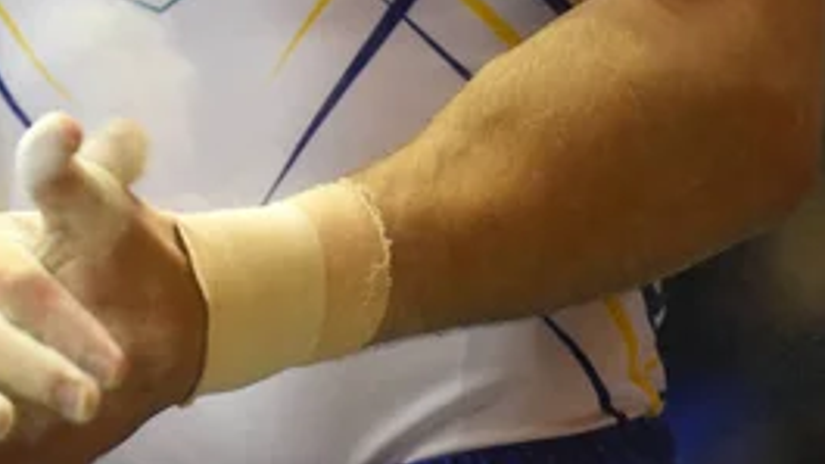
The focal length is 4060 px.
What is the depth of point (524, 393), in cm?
173.3
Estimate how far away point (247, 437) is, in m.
1.749
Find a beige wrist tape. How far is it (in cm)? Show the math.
Position in the image: (287, 284)
Endpoints: (191, 397), (381, 216)
Apparent size = √((381 − 191)² + (397 − 216)²) = 262 px
True size ≈ 10.4 cm
Depth = focal length × true size / apparent size = 4060 × 10.4 / 262 = 161.2 cm
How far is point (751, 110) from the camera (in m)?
1.661
